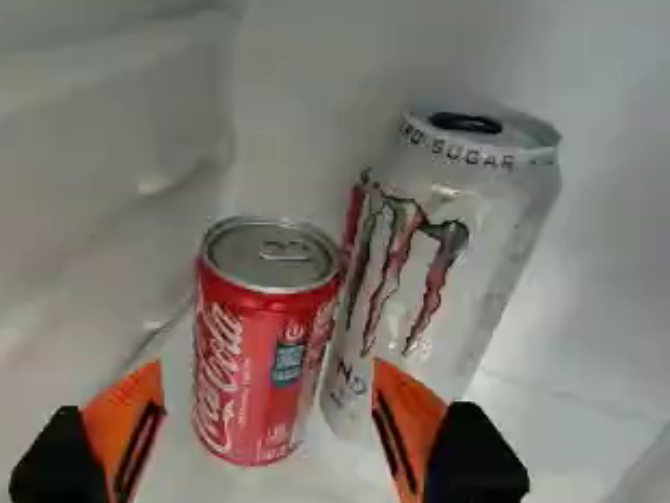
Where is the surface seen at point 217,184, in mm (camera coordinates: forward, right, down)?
(298, -69, -39)

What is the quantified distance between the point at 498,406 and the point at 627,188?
146 mm

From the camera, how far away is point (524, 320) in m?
0.303

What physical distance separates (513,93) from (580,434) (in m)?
0.205

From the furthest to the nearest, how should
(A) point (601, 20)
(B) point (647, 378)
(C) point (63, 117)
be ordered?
(B) point (647, 378) → (A) point (601, 20) → (C) point (63, 117)

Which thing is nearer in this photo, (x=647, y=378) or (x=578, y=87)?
(x=578, y=87)

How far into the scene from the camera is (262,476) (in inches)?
14.85

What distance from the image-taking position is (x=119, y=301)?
232mm

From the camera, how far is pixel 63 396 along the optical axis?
0.682 feet

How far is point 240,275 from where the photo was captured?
178 mm

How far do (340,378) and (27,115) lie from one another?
16.0 centimetres

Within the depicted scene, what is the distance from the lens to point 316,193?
30.0 cm

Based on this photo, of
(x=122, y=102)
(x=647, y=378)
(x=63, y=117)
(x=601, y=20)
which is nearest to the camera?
(x=63, y=117)

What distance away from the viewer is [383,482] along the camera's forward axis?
395mm

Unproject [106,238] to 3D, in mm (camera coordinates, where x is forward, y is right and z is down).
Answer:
(209, -97, -6)

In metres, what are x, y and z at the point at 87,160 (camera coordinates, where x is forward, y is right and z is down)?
(0.185, -0.093, -0.034)

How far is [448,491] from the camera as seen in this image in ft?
0.407

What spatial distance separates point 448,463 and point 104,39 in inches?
6.90

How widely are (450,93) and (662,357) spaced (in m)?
0.179

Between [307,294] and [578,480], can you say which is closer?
[307,294]

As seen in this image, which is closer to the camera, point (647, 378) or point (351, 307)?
point (351, 307)

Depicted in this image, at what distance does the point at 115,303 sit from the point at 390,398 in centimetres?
13.6

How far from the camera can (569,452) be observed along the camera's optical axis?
1.078ft
